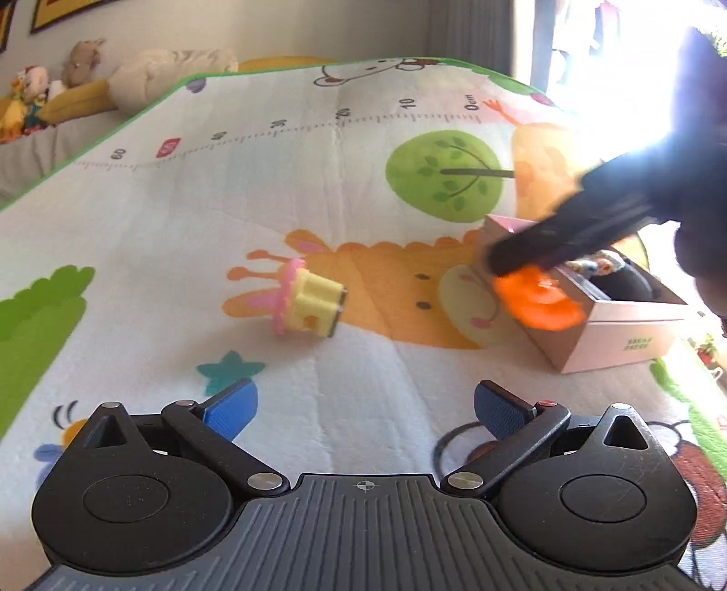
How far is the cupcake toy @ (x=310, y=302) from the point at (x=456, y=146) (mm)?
338
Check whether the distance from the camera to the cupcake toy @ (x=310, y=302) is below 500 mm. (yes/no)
yes
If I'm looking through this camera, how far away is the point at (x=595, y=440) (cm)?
6.3
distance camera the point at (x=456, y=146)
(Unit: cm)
42.1
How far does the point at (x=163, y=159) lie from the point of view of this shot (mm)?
447
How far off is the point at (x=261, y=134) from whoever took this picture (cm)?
44.3
